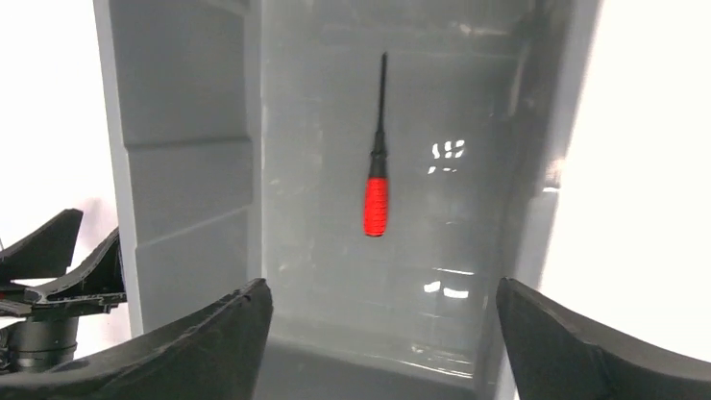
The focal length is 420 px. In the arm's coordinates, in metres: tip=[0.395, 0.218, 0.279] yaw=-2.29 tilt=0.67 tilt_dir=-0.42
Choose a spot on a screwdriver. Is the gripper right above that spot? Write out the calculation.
Screwdriver: pixel (375, 211)
Going straight down, the gripper lands at: (450, 189)
Error right in the picture ≈ -0.070 m
Error up in the picture ≈ -0.020 m
Picture right, in the arm's axes = (cos(yaw), sin(yaw)) = (cos(-2.29), sin(-2.29)) = (-0.659, -0.752)
Picture up, in the arm's axes = (-sin(yaw), cos(yaw)) = (0.752, -0.659)
Move = error right · picture right + error up · picture up = -0.070 · (-0.659, -0.752) + (-0.020) · (0.752, -0.659) = (0.031, 0.066) m
Goal = tip + move = (0.395, 0.218) + (0.031, 0.066) = (0.426, 0.284) m
Distance to move = √(0.031² + 0.066²) = 0.073 m
Lined up (within 0.02 m)? 0.073 ≥ 0.02, so no
